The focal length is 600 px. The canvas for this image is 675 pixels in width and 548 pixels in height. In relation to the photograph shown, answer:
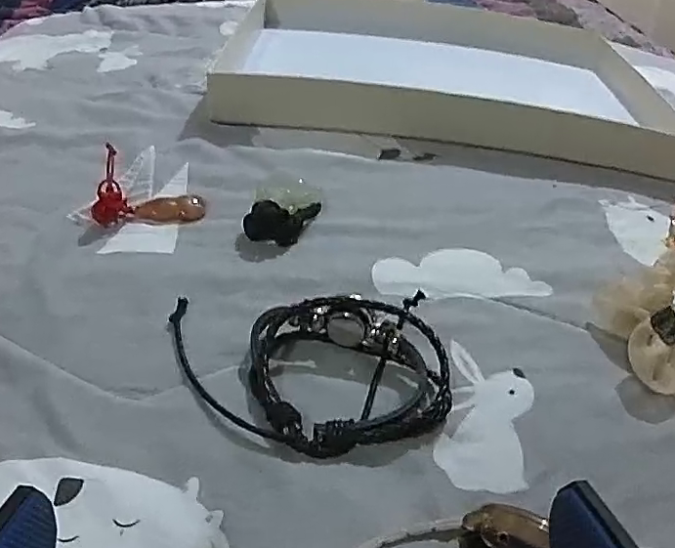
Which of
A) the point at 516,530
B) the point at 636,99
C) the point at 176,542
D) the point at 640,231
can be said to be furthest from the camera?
the point at 636,99

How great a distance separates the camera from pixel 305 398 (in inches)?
8.21

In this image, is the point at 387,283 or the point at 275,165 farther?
the point at 275,165

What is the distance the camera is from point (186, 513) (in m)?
0.169

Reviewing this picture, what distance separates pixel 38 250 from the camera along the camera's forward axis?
26.2 centimetres

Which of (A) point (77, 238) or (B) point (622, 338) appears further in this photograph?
(A) point (77, 238)

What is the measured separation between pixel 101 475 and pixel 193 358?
2.29 inches

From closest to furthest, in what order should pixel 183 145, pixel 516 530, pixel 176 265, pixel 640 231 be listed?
pixel 516 530 → pixel 176 265 → pixel 640 231 → pixel 183 145

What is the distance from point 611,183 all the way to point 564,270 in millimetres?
115

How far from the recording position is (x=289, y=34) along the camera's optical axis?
1.727 ft

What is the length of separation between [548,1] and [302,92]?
1.697 metres

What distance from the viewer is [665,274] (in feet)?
0.794

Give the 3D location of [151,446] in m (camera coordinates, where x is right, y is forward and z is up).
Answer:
(-0.061, 0.187, -0.057)

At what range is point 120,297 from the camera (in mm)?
242

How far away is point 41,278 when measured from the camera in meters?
0.247

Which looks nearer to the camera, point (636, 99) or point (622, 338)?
point (622, 338)

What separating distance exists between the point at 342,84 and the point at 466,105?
0.248 feet

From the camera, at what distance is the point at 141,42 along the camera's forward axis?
19.76 inches

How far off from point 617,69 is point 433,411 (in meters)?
0.436

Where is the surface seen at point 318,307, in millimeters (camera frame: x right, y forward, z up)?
(-7, 225, -12)

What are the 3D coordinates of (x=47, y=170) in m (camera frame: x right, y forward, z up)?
(-0.165, 0.317, 0.062)

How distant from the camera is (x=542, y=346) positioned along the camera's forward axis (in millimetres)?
237

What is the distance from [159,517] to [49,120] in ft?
1.000
